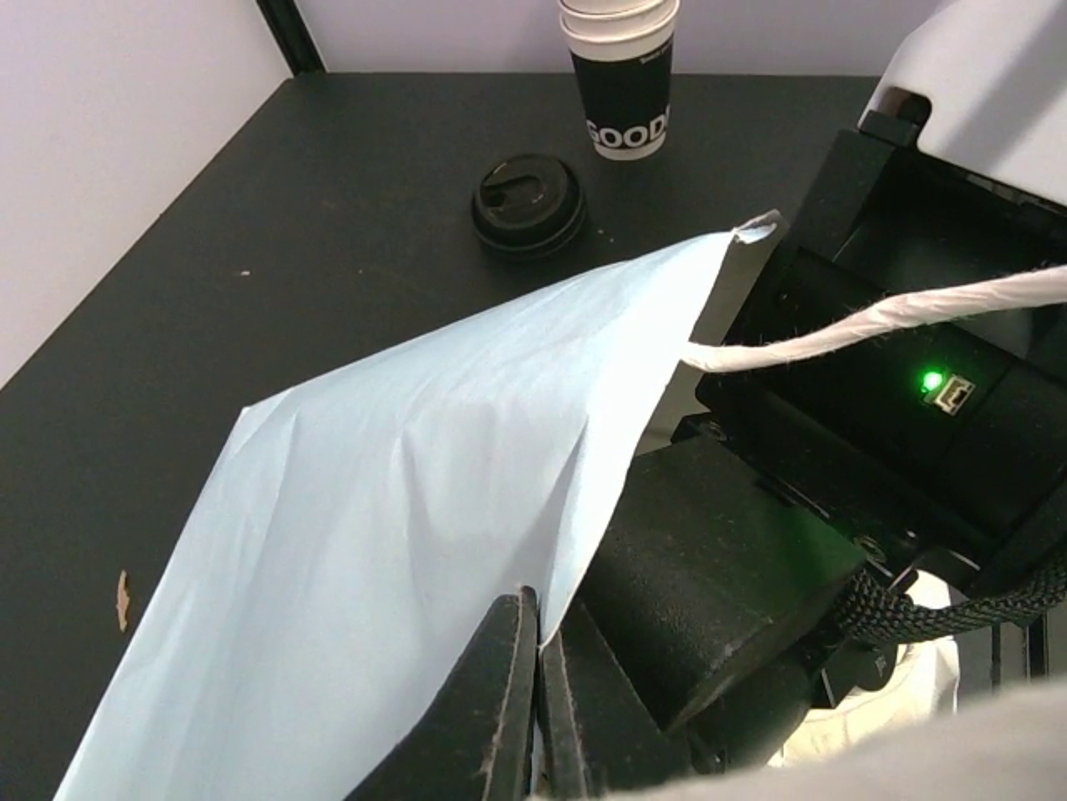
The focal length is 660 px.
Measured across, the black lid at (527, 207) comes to 82 mm.
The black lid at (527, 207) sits 477 mm from the camera.
